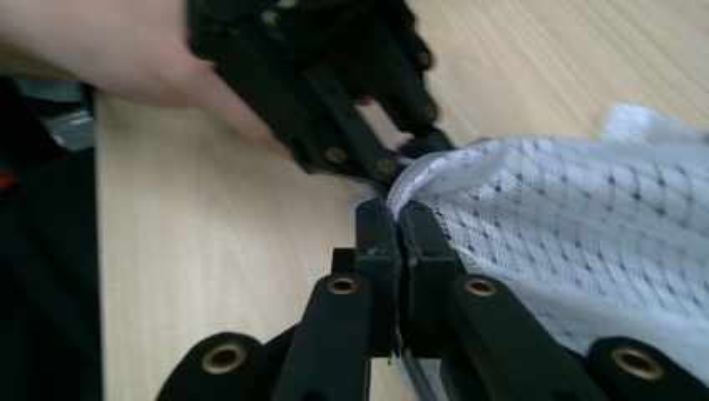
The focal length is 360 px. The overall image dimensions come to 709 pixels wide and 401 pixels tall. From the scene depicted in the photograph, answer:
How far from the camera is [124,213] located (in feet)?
0.709

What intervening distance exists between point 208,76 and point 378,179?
0.082m

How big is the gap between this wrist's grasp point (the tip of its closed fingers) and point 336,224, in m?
0.090

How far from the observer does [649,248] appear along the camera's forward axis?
17.5cm

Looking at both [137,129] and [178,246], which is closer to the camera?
[178,246]

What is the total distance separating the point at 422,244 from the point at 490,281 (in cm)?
1.6

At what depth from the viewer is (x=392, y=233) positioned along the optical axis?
0.290 ft

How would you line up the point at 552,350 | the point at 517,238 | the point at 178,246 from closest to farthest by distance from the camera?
the point at 552,350, the point at 517,238, the point at 178,246

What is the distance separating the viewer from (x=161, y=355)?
17.7cm

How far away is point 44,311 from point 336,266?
0.270m

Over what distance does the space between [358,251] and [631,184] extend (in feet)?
0.519

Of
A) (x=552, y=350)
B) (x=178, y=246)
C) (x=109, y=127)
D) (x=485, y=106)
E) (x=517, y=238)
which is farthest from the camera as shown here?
(x=109, y=127)

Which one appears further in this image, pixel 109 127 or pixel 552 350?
pixel 109 127

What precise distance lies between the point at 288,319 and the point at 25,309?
204 mm

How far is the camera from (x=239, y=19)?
0.382 feet

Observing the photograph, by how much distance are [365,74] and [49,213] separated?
28.2 cm

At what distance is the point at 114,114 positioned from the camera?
9.99 inches

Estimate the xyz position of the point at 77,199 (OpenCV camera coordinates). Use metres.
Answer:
(-0.221, 0.000, 0.289)

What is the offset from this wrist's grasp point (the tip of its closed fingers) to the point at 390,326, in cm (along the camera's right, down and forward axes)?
(-0.1, 2.0, -3.5)

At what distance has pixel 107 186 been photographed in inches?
8.90

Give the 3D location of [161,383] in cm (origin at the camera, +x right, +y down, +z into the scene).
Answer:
(-9.2, 8.7, 17.2)

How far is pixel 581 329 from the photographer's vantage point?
169 millimetres

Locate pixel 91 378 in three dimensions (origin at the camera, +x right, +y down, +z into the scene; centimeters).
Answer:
(-17.0, 11.6, 23.4)

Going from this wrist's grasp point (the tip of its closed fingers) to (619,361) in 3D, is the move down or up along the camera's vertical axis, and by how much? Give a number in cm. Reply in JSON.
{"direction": "down", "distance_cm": 1.8}

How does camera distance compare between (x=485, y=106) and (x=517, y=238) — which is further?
(x=485, y=106)

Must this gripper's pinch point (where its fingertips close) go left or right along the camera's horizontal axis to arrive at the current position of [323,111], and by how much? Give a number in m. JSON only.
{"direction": "left", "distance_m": 0.020}

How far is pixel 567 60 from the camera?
238mm
